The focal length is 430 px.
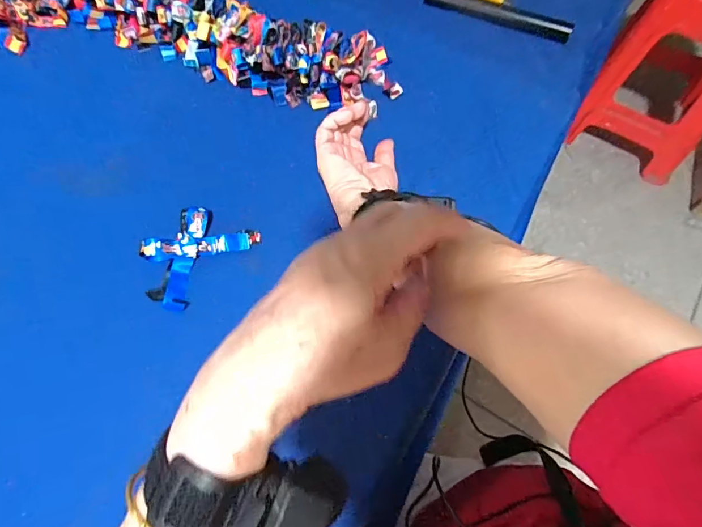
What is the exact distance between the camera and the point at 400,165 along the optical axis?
0.595m

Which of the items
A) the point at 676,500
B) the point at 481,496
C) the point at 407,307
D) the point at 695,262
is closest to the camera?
the point at 676,500

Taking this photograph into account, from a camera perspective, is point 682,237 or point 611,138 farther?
point 611,138

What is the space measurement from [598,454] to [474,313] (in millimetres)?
91

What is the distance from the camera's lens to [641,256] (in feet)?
4.325

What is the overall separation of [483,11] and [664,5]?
2.573 feet

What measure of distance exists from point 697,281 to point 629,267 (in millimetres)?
176

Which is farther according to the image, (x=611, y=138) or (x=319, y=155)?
(x=611, y=138)

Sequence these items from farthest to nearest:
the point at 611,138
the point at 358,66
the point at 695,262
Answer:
the point at 611,138 → the point at 695,262 → the point at 358,66

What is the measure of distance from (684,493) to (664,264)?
55.49 inches

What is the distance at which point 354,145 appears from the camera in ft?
1.722

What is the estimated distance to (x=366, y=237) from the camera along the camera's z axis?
212 millimetres

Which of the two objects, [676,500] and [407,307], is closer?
[676,500]

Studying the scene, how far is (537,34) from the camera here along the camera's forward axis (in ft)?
2.128

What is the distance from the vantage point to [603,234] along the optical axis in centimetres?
132.3

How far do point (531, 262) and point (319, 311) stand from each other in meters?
0.137

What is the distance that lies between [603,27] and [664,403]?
2.242ft

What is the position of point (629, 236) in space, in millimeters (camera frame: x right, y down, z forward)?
(838, -81, 1326)

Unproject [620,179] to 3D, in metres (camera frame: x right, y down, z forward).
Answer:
(0.883, -0.274, 1.448)

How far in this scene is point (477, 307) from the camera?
25.2 centimetres

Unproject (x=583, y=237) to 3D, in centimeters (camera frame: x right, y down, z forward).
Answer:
(67.3, -7.3, 127.3)

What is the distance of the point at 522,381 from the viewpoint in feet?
0.744

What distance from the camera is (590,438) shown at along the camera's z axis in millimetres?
193
